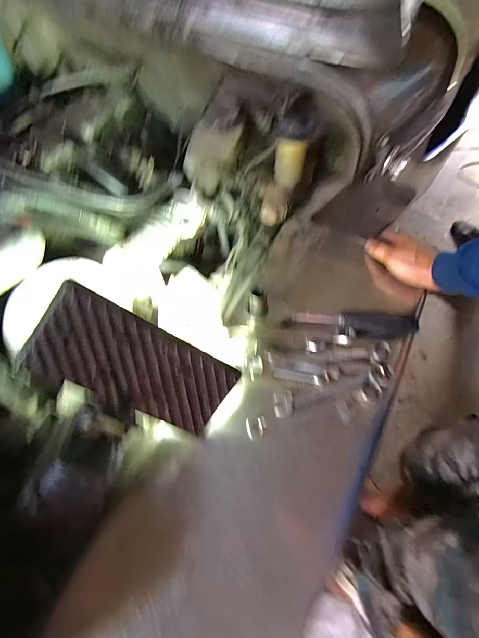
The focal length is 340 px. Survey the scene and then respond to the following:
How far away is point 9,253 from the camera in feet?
1.318

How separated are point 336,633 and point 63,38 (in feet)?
5.447

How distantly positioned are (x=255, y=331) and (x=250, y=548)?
0.258 meters

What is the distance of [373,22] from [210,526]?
2.193ft

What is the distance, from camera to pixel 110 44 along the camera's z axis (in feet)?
2.431

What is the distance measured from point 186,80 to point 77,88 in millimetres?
228

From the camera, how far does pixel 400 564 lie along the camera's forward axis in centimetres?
51.1

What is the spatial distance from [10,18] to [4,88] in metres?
0.133

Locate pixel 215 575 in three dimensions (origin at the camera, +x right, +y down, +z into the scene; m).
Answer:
(-0.026, 0.272, 0.360)

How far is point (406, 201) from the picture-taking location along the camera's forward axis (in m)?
1.419

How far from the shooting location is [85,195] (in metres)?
0.589

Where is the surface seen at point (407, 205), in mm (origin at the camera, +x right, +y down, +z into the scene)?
(712, -480, 1436)

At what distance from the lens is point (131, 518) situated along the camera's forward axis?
19.68 inches

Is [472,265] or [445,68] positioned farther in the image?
[445,68]

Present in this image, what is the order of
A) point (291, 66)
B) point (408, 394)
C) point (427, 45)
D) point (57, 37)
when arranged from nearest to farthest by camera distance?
point (291, 66)
point (427, 45)
point (57, 37)
point (408, 394)

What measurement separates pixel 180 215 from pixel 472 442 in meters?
0.657

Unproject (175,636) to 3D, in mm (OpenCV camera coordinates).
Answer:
(-63, 314, 335)

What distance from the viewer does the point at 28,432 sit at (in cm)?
42.6

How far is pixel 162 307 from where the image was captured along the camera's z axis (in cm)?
62.6

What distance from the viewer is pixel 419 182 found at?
136.0 centimetres

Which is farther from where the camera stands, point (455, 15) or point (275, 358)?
point (455, 15)

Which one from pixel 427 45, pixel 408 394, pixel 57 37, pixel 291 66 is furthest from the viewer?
pixel 408 394

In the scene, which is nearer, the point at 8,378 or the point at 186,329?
the point at 8,378
